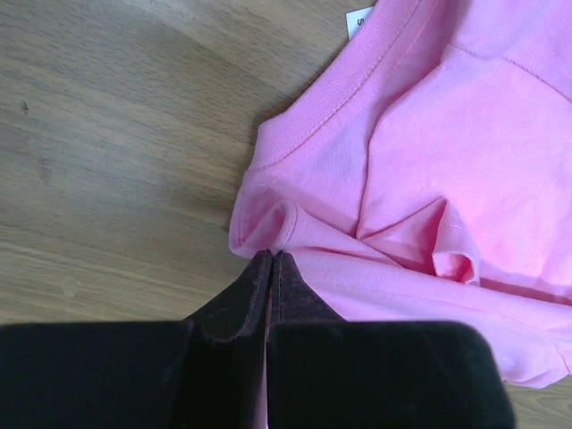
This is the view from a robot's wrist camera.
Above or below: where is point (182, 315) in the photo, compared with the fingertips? below
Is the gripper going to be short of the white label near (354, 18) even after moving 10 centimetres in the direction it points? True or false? false
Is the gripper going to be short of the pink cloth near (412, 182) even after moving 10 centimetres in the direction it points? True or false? false
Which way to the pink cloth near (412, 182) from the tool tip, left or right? right
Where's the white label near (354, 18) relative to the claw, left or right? right
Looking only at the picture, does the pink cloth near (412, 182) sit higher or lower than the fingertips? higher
